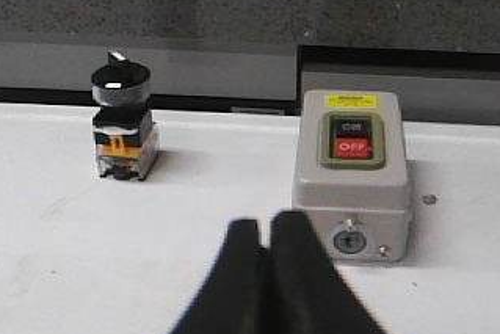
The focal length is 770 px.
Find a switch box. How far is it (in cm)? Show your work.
Location: (351, 174)
Edge pixels: (295, 173), (408, 178)
Apparent size = sqrt((408 - 295)**2 + (178 - 173)**2) = 113 px
True size ~ 5.6 cm
Distance = focal length * true size / apparent size = 770 * 5.6 / 113 = 38.2 cm
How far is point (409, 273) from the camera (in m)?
0.39
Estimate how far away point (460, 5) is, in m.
0.49
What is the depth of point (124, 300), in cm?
37.8
